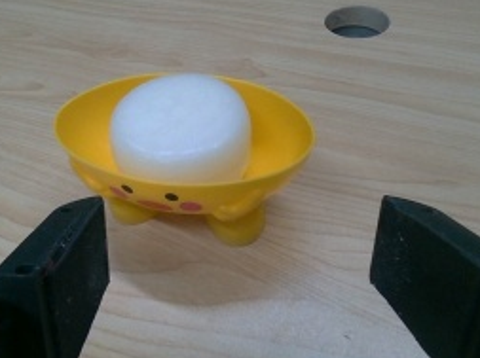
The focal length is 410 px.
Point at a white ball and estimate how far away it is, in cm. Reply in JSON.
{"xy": [181, 135], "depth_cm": 17.7}
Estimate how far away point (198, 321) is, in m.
0.190
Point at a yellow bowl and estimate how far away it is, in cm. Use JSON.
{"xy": [228, 203], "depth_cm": 17.6}
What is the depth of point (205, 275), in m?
0.205
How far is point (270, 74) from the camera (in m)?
0.301
